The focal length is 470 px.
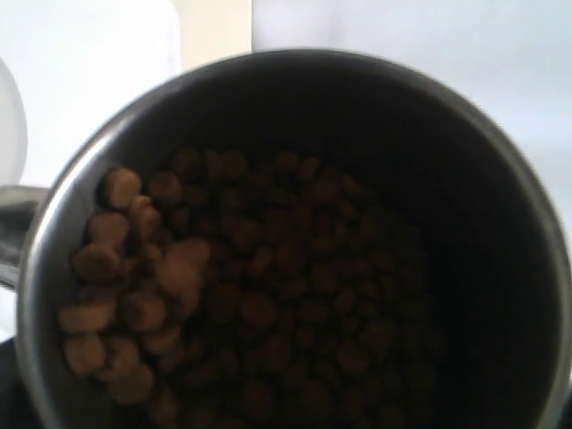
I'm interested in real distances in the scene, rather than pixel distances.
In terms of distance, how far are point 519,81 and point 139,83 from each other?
38.3 cm

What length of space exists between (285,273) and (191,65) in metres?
0.464

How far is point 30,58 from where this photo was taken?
326 millimetres

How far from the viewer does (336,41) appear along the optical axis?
0.561 m

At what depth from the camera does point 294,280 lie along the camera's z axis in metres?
0.094

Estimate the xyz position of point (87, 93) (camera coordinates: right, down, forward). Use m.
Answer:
(-0.160, -0.098, 0.376)

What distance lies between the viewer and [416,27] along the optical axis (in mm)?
519

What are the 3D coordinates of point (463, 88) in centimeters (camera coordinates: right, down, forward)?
(19.4, -13.7, 50.7)

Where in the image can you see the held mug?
[485,231]

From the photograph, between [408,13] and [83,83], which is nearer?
[83,83]

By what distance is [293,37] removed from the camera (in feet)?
1.922

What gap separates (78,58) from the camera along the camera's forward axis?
1.194 feet

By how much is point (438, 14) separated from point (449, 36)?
0.089ft

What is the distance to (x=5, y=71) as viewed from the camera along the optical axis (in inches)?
12.13

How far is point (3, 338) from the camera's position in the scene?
320 millimetres

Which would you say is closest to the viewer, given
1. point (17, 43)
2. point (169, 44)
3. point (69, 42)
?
point (17, 43)

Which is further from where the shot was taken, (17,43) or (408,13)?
(408,13)

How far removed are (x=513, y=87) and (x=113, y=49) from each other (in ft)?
1.301
